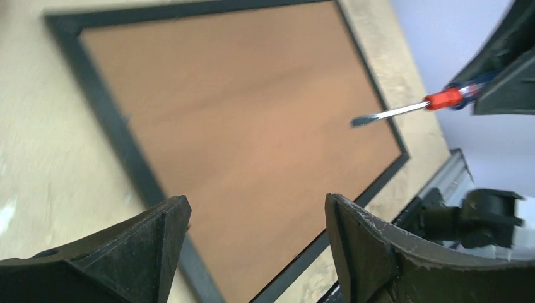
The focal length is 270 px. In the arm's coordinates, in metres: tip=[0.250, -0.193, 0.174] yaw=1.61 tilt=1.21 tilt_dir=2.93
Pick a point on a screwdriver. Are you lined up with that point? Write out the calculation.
Screwdriver: at (459, 93)
Where the gripper would land if lowered vertically: (181, 215)
Offset right in the image ~ 0.120 m
Offset up in the image ~ 0.074 m
Image right, in the arm's axes = (cos(yaw), sin(yaw)) = (cos(1.61), sin(1.61)) = (-0.039, 0.999)
Image up, in the arm's axes = (-sin(yaw), cos(yaw)) = (-0.999, -0.039)
Move = offset right * image right + offset up * image up = 0.120 * (-0.039, 0.999) + 0.074 * (-0.999, -0.039) = (-0.079, 0.117) m
Goal = tip + move = (0.250, -0.193) + (-0.079, 0.117) = (0.171, -0.076) m
Distance to move = sqrt((-0.079)**2 + 0.117**2) = 0.141 m
Lined up (within 0.02 m)? 0.141 >= 0.02, so no
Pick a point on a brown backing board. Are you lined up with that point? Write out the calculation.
Brown backing board: at (240, 85)
Where the gripper would land if lowered vertically: (181, 215)
Offset right in the image ~ 0.056 m
Offset up in the image ~ 0.161 m
Image right, in the arm's axes = (cos(yaw), sin(yaw)) = (cos(1.61), sin(1.61)) = (-0.039, 0.999)
Image up, in the arm's axes = (-sin(yaw), cos(yaw)) = (-0.999, -0.039)
Move = offset right * image right + offset up * image up = 0.056 * (-0.039, 0.999) + 0.161 * (-0.999, -0.039) = (-0.163, 0.050) m
Goal = tip + move = (0.250, -0.193) + (-0.163, 0.050) = (0.087, -0.143) m
Distance to move = sqrt((-0.163)**2 + 0.050**2) = 0.170 m
Lined up (within 0.02 m)? 0.170 >= 0.02, so no
